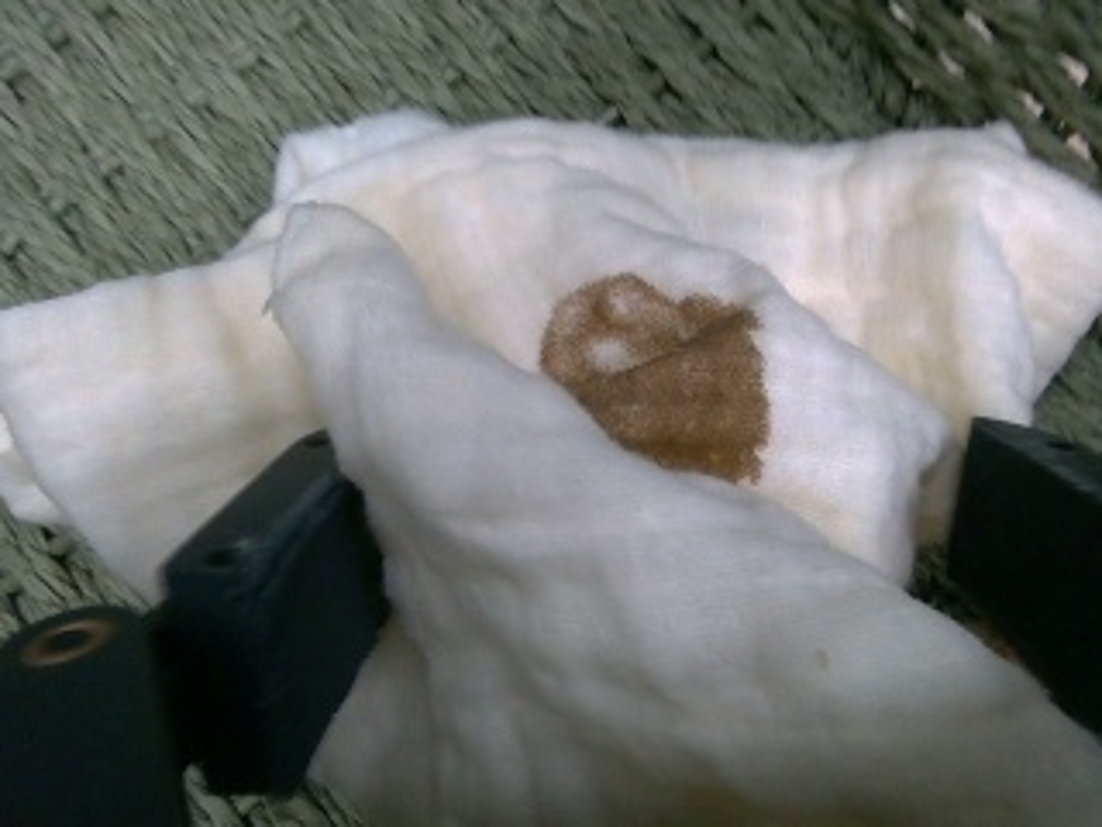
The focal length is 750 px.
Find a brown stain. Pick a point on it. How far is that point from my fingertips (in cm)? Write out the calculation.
Where the fingertips would meet: pixel (673, 463), depth ≈ 11.4 cm
Brown stain: pixel (652, 356), depth ≈ 8.4 cm
Forward = object depth - fingertip depth = 8.4 - 11.4 = -3.0 cm
Right of the fingertips ≈ -0.5 cm
Down from the fingertips ≈ -1.4 cm
Straight-line distance = √(forward² + right² + down²) = √((-3.0)² + (-0.5)² + (-1.4)²) = 3.3 cm
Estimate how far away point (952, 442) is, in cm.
9.1
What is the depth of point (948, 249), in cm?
8.9
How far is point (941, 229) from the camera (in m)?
0.089
